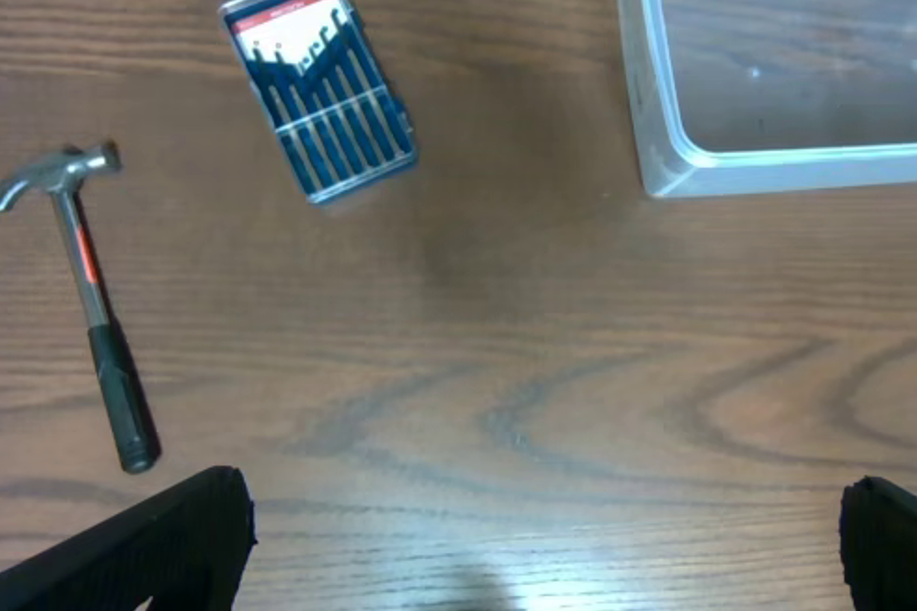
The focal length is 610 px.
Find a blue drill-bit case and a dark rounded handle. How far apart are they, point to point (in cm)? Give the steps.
Blue drill-bit case: at (334, 110), depth ~ 35.3 cm
Dark rounded handle: at (136, 442), depth ~ 31.9 cm
Difference in the image plane ~ 20.8 cm
Depth difference = 35.3 - 31.9 = 3.4 cm
Distance = sqrt(difference in the image plane**2 + depth difference**2) = sqrt(20.8**2 + 3.4**2) = 21.1 cm
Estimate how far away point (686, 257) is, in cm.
37.5
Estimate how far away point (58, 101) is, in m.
0.348
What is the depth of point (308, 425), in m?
0.337
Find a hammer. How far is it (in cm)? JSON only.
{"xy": [56, 172], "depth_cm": 33.6}
